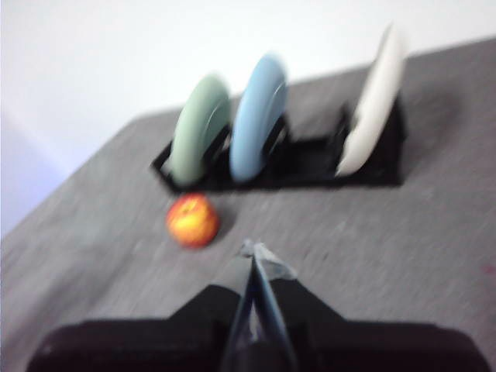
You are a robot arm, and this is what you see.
(1) Which side would I find the apple on relative to my fingers, left or right? Tell me briefly.
Solution: Left, as far as I can tell.
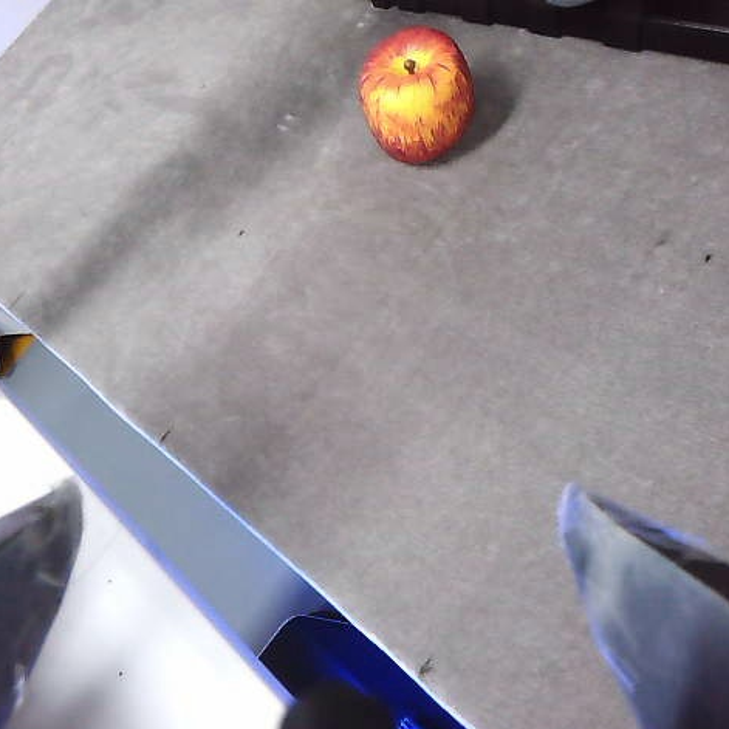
(2) Which side would I find the apple on relative to my fingers, left or right? Tell me briefly.
Solution: Right, as far as I can tell.
